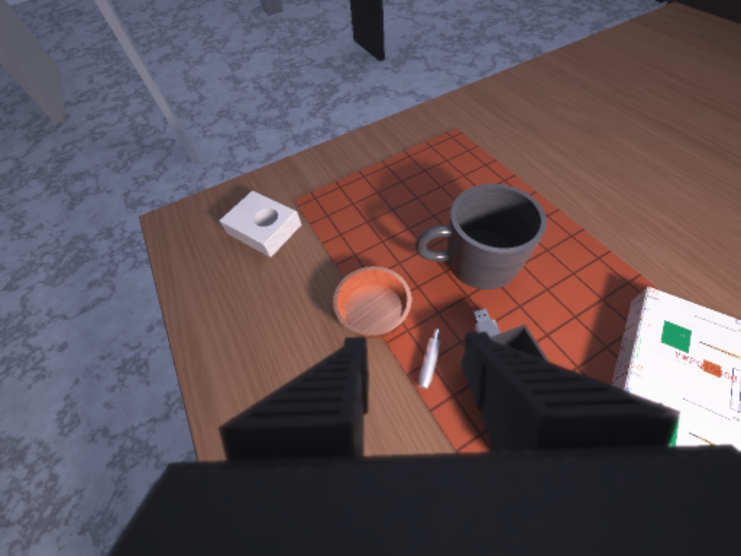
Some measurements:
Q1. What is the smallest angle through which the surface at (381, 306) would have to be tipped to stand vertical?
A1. 90 deg.

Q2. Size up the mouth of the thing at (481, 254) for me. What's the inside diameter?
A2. 7 cm.

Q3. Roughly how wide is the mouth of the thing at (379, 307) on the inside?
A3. 6 cm.

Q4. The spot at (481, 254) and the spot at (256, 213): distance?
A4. 24 cm.

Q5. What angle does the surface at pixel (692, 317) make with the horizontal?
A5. 0 deg.

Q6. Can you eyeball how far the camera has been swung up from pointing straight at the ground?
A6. 33 deg.

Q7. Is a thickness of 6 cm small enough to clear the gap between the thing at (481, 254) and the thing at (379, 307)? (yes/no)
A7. No.

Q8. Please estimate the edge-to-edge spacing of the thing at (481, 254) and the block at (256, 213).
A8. 14 cm.

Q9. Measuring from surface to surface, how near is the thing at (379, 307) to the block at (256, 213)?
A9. 10 cm.

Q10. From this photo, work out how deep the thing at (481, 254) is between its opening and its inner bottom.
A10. 6 cm.

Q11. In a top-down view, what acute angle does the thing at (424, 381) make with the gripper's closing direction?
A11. 70 deg.

